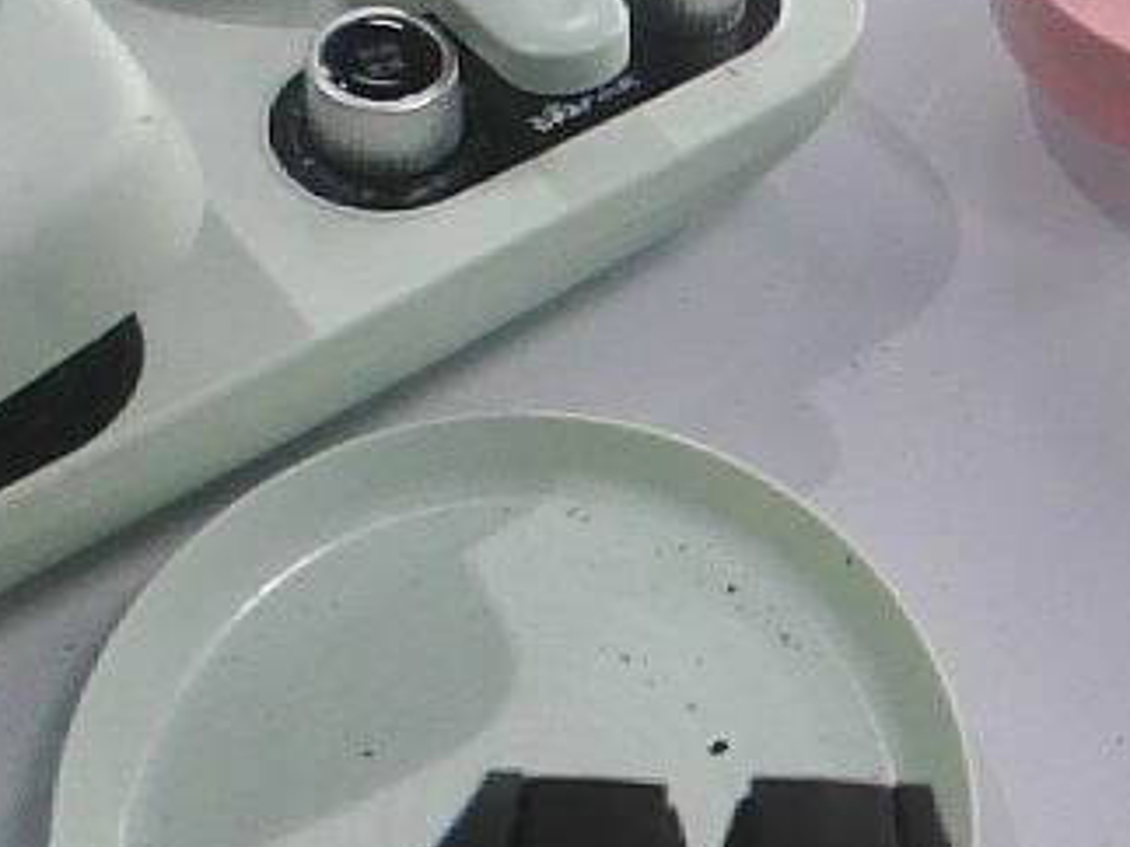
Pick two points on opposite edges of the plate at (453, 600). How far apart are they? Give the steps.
Physical span: about 18.1 cm
Edge pixels: (55, 827), (885, 587)
Span in pixels = sqrt((885 - 55)^2 + (827 - 587)^2) = 864 px
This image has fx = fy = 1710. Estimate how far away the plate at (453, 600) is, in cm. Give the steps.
Depth = focal length * physical span / span in pixels = 1710 * 18.1 / 864 = 35.8 cm
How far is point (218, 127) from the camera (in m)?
0.388
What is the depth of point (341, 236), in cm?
37.4
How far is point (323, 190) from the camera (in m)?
0.379
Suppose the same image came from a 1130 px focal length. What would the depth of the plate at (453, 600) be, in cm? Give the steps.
Depth = focal length * physical span / span in pixels = 1130 * 18.1 / 864 = 23.7 cm
